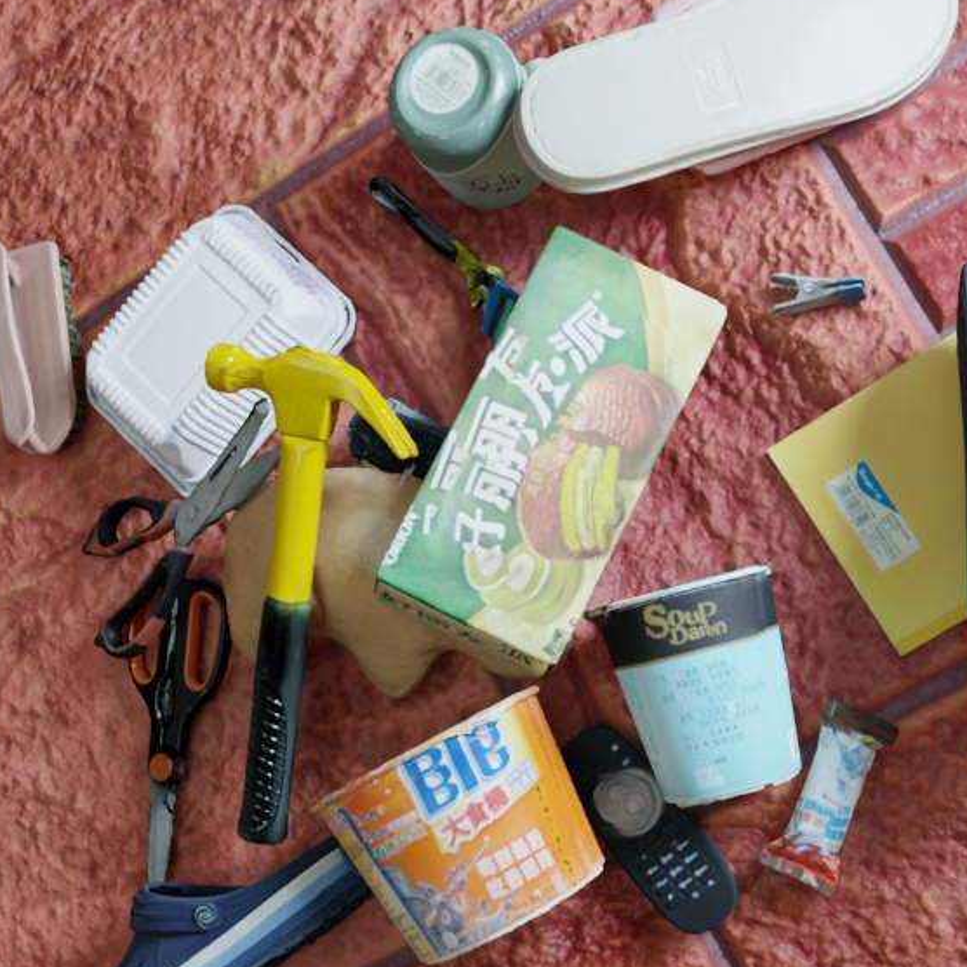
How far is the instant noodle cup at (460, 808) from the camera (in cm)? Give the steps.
Endpoints: (366, 882), (569, 773)
Real size ~ 13.3 cm
Apparent size = sqrt((569 - 366)**2 + (882 - 773)**2) = 230 px
Focal length ~ 1600 px
Depth = focal length * real size / apparent size = 1600 * 13.3 / 230 = 92.5 cm
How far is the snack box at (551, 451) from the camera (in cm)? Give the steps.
Endpoints: (647, 266), (460, 647)
Real size ~ 24.6 cm
Apparent size = sqrt((647 - 460)**2 + (647 - 266)**2) = 424 px
Depth = focal length * real size / apparent size = 1600 * 24.6 / 424 = 92.8 cm
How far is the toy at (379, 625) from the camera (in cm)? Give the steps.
Endpoints: (242, 656), (505, 658)
Real size ~ 16.2 cm
Apparent size = sqrt((505 - 242)**2 + (658 - 656)**2) = 263 px
Depth = focal length * real size / apparent size = 1600 * 16.2 / 263 = 98.6 cm
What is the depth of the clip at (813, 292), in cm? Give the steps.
Endpoints: (772, 286), (865, 282)
Real size ~ 5.5 cm
Apparent size = sqrt((865 - 772)**2 + (286 - 282)**2) = 93 px
Depth = focal length * real size / apparent size = 1600 * 5.5 / 93 = 94.6 cm
